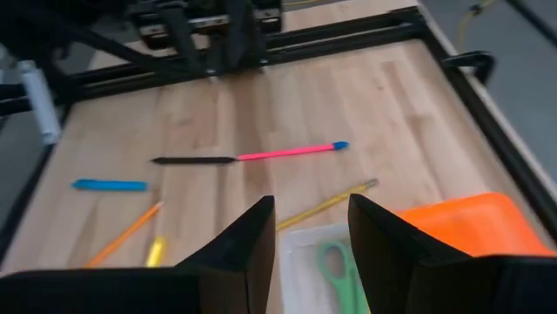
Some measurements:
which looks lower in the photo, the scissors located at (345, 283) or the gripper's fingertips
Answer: the scissors located at (345, 283)
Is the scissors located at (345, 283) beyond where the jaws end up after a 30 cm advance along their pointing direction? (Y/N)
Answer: N
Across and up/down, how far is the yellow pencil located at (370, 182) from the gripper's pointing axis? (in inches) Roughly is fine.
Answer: right by 4 in, then down by 5 in
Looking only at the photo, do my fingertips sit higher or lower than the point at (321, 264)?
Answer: higher
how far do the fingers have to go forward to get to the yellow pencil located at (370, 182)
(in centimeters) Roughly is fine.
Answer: 26 cm
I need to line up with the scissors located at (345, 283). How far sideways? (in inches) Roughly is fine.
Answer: right by 2 in
